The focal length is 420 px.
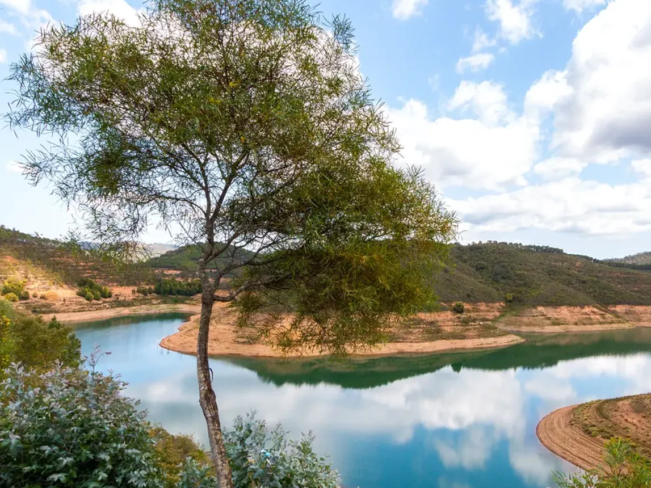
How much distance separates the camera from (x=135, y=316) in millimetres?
68599

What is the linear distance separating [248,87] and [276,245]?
5.29 feet

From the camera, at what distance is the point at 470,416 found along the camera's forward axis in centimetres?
2333

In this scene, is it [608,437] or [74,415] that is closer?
[74,415]

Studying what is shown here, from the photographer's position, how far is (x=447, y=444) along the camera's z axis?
19.4m

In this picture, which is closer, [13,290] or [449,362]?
[449,362]

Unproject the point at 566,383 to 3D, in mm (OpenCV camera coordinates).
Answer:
(19416, 11260, 30265)

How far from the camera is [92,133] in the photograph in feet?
15.0

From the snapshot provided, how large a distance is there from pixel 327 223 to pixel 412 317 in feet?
5.96

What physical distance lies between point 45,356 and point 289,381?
16440 mm

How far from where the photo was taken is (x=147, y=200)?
494cm

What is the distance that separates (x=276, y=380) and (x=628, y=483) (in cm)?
3055

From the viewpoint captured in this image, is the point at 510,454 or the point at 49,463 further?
the point at 510,454

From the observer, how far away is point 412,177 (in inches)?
177

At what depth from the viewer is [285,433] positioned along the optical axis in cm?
459

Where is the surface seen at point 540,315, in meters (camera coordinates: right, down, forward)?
(30.75, 10.15, 54.75)

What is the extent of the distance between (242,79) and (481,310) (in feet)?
184

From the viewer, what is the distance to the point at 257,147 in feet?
14.3

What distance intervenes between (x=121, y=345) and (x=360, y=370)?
26778 mm

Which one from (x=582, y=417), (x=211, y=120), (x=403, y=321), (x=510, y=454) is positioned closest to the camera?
(x=211, y=120)

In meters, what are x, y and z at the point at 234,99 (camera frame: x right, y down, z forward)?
(-0.80, -1.36, 4.26)

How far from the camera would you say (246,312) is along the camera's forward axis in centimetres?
533

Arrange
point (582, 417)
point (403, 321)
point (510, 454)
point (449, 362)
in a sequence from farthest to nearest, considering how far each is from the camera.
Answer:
1. point (449, 362)
2. point (582, 417)
3. point (510, 454)
4. point (403, 321)
